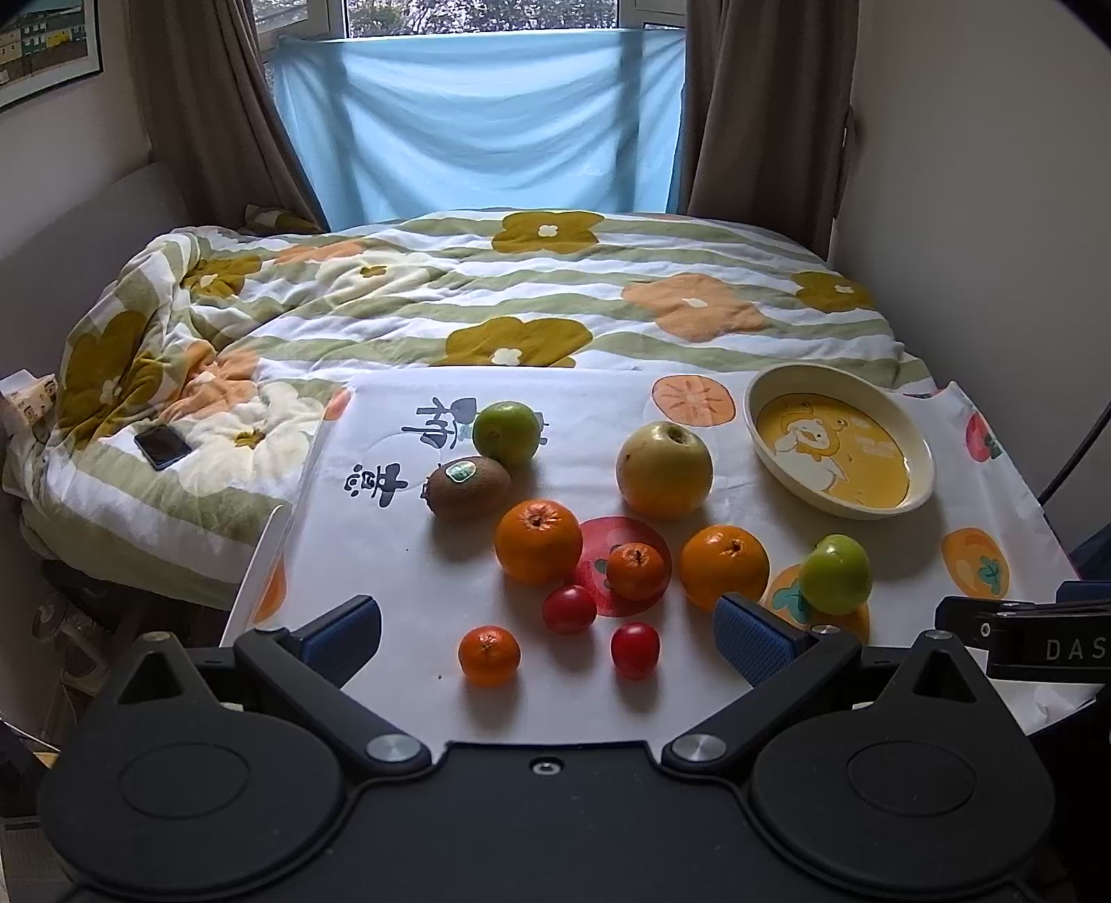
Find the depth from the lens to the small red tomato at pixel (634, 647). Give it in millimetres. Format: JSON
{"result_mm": 287}
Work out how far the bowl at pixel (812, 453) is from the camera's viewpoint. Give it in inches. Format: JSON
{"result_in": 16.5}
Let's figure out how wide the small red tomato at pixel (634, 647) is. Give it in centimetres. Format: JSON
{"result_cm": 2.9}
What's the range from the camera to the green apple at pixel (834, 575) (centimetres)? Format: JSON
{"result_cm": 29.5}
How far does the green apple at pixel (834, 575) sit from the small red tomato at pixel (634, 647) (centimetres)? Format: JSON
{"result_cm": 14.1}
